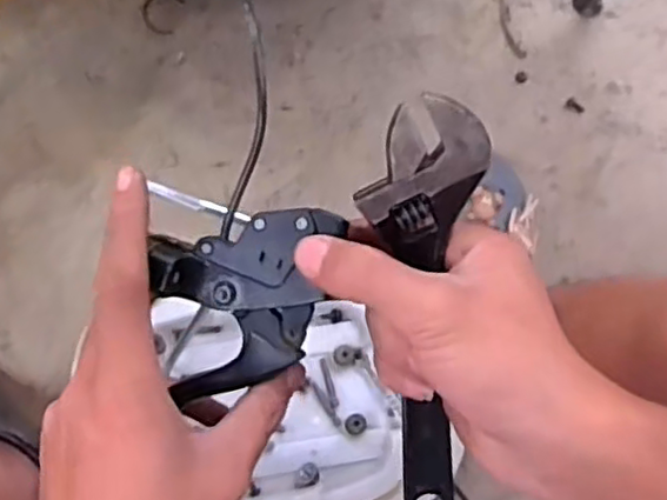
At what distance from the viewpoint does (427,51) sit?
2.845ft

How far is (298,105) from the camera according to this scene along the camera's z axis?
2.758 feet

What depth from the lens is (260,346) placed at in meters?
0.321

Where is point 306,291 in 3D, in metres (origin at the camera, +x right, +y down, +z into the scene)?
(-0.011, 0.017, 0.315)

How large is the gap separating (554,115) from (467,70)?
105 mm

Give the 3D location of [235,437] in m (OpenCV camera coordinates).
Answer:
(-0.039, 0.074, 0.303)

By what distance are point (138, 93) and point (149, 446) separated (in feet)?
2.083

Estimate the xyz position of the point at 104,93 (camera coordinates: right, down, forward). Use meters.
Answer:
(-0.245, -0.165, 0.843)

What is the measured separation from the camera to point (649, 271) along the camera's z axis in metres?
0.812

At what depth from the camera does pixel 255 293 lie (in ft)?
1.035

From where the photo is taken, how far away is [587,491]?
291 millimetres

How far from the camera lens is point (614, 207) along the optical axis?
0.827 m

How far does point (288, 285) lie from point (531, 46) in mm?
640

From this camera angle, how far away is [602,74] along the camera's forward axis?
2.831 ft

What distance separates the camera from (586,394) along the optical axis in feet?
0.923
